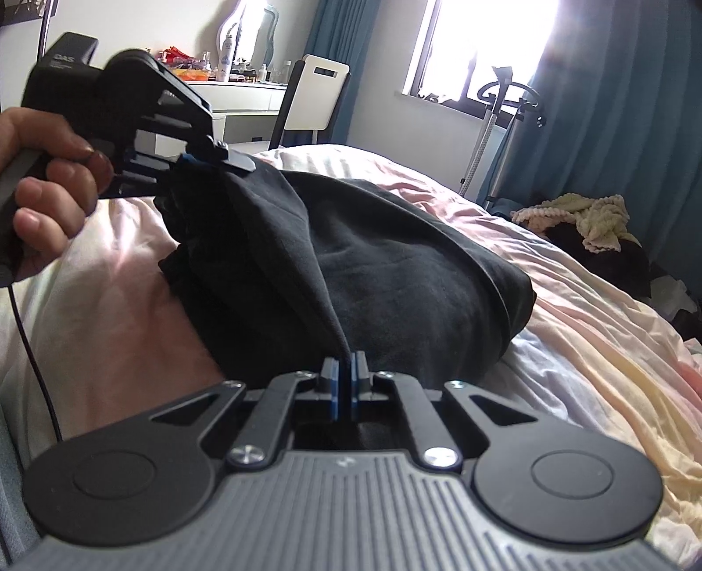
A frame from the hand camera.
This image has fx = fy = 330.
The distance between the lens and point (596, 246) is 101.8 cm.
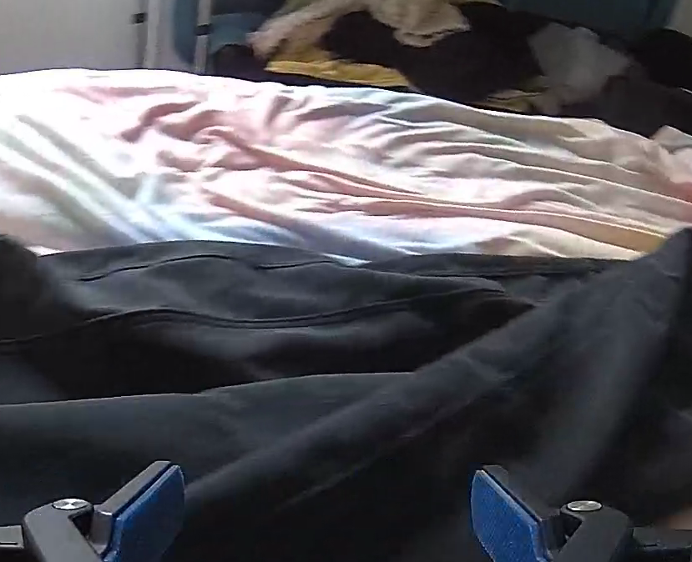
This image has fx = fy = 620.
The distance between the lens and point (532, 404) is 35.3 cm.
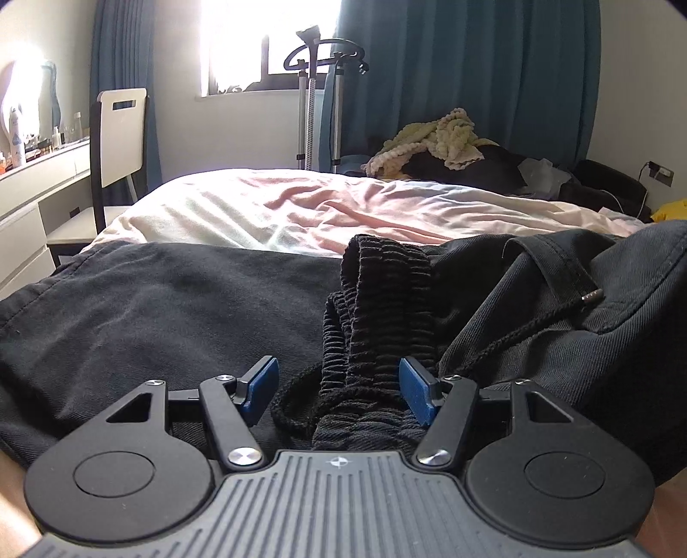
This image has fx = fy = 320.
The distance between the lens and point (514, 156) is 152.9 cm.
